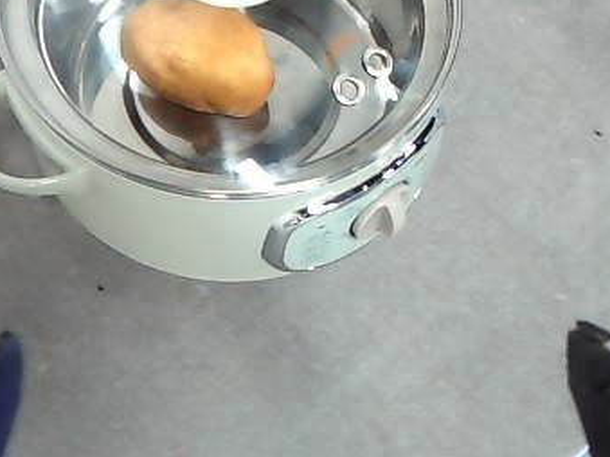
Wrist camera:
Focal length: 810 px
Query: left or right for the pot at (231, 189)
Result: Left
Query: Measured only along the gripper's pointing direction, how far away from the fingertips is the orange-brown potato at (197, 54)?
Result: Approximately 327 mm
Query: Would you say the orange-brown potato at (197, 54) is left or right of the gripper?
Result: Left
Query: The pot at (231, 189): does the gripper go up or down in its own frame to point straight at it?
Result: Down
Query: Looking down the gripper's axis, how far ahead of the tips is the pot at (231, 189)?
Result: Approximately 235 mm
